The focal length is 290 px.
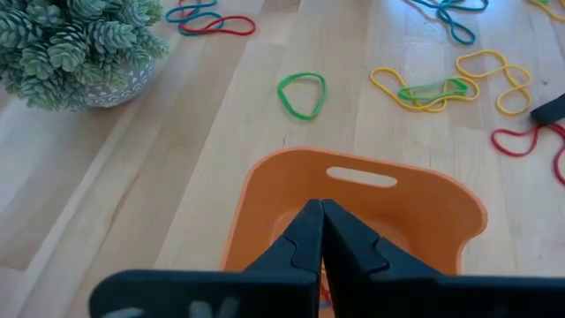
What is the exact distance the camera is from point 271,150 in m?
0.274

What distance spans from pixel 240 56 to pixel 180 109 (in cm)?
9.7

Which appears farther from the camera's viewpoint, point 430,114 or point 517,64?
point 517,64

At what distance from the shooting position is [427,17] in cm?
37.7

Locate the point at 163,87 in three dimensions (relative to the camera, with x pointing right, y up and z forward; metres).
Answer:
(-0.131, 0.080, 0.307)

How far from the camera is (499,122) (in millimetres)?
298

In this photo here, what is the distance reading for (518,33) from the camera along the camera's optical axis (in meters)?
0.366

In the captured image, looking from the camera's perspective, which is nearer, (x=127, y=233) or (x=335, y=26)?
(x=127, y=233)

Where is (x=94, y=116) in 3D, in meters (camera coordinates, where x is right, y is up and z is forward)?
(-0.193, 0.046, 0.286)

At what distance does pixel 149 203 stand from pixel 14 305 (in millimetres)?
111

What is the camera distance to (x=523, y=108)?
1.010 feet

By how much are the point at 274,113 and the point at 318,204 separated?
0.207 m

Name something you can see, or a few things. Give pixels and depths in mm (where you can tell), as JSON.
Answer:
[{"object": "plant", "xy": [71, 40], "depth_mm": 194}, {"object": "speckled pot", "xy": [119, 88]}, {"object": "bin", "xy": [442, 208], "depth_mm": 190}]

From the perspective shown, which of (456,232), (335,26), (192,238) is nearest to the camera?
(456,232)

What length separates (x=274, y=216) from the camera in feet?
0.757

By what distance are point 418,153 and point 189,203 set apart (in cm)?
21.9

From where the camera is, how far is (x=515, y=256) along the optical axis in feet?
0.762

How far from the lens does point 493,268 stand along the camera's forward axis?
22.7cm
